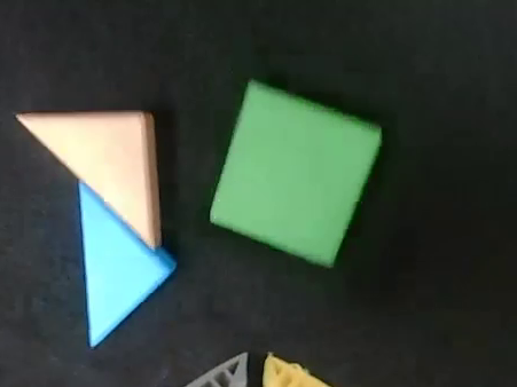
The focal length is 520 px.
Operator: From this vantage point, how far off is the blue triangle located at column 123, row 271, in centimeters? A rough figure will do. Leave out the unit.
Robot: 13
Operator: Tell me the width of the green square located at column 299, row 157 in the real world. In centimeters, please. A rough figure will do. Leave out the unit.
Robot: 3
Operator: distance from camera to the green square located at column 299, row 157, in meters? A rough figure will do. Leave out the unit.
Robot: 0.11
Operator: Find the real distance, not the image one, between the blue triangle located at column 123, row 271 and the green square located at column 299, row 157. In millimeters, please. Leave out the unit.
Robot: 53
